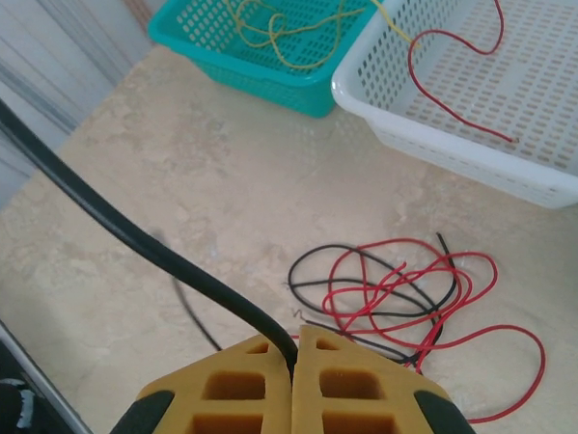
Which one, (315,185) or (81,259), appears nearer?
(315,185)

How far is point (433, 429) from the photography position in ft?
0.178

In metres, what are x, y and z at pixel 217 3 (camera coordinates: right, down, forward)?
(-0.099, -0.296, 0.518)

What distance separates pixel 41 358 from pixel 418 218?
0.446 meters

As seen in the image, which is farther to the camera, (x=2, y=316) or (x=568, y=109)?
(x=2, y=316)

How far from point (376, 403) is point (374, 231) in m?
0.342

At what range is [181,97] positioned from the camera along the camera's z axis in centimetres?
55.0

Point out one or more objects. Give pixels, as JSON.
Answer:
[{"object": "black strand", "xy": [130, 236]}]

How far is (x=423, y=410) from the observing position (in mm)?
59

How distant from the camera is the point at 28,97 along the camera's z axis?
0.571 meters

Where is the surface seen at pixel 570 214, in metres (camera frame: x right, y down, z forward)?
(0.264, -0.002, 0.351)

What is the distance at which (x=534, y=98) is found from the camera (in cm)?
40.1

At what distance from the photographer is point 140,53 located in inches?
26.77

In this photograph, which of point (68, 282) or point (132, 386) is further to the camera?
point (68, 282)

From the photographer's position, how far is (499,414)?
0.299 m

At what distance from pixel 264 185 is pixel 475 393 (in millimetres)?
293

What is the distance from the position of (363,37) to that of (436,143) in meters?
0.140

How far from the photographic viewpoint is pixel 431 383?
0.067 meters
